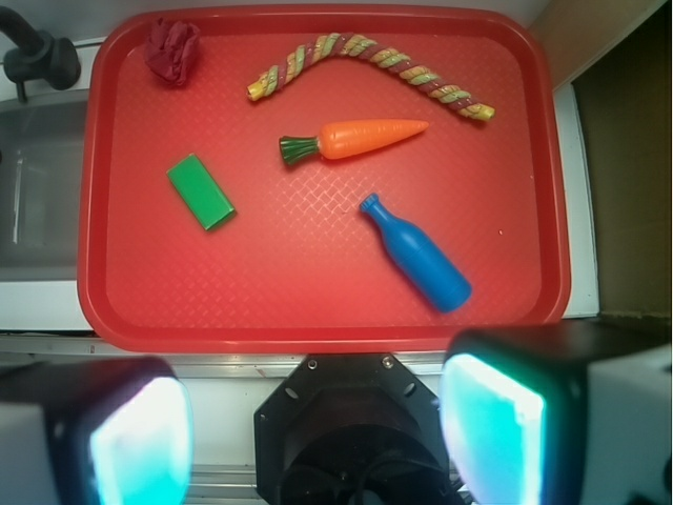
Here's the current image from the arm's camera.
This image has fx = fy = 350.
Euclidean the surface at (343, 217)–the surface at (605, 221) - 24.3 centimeters.
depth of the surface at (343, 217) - 30.1 centimeters.
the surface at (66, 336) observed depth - 30.6 centimeters.
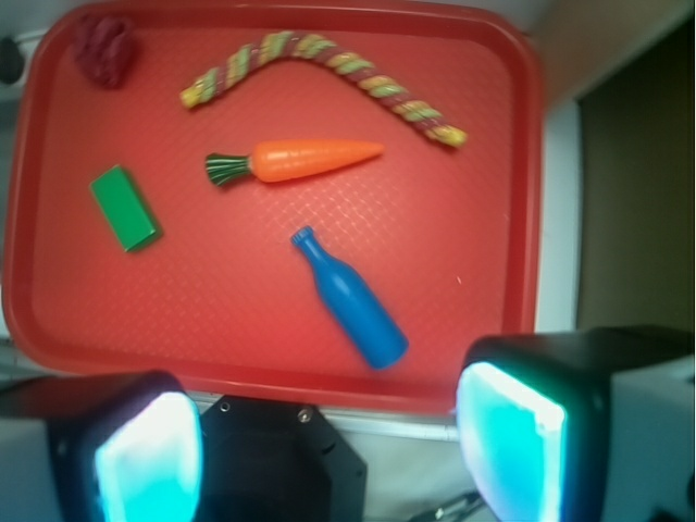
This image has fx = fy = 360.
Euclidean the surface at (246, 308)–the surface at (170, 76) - 19.7 centimeters.
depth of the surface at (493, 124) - 27.5 centimeters.
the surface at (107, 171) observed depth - 27.2 centimeters.
